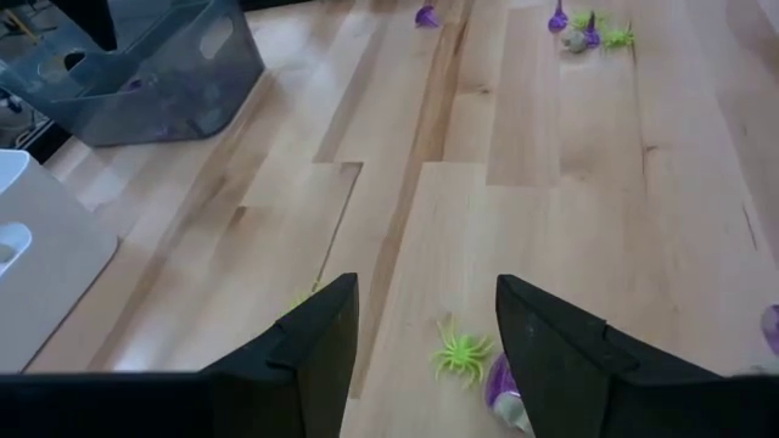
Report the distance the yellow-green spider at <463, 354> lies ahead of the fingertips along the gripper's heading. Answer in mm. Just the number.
54

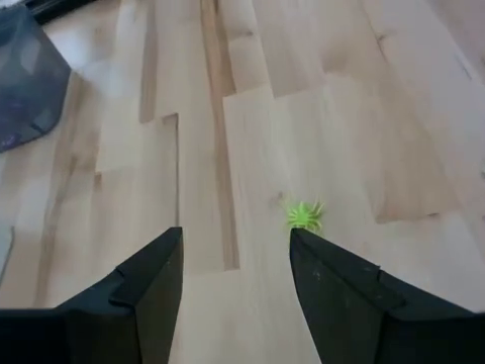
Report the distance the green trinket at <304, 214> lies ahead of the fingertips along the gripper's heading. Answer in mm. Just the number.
97

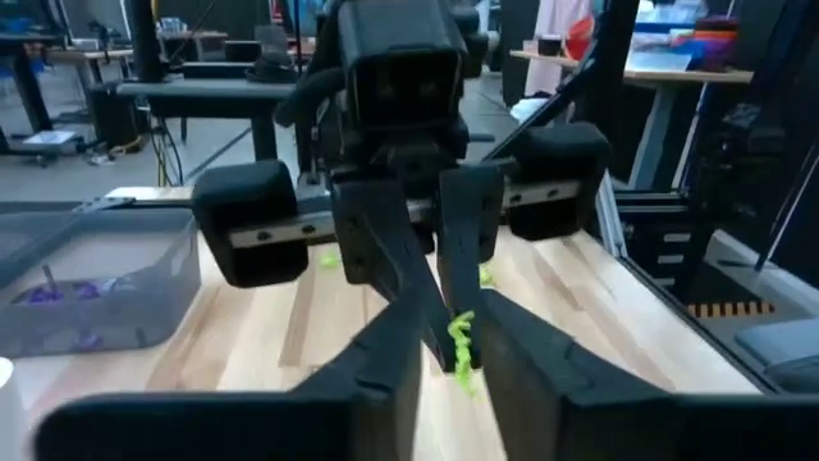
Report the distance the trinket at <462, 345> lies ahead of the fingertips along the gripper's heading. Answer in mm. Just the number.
22

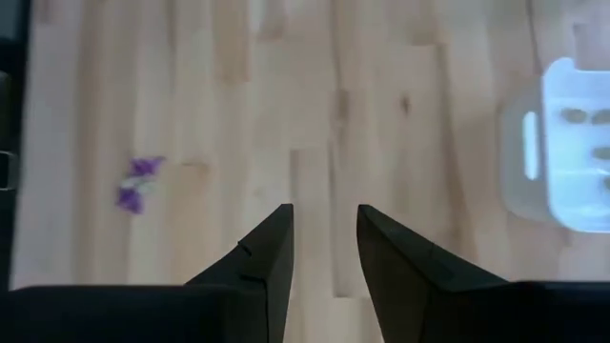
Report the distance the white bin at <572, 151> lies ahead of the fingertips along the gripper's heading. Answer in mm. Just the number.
196

